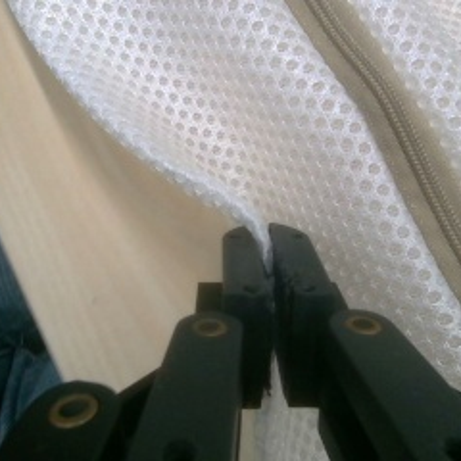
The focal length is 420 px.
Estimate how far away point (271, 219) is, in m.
0.12
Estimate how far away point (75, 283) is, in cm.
14.0
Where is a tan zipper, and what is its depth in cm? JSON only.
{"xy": [337, 31], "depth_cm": 9.6}
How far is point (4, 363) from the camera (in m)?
0.23
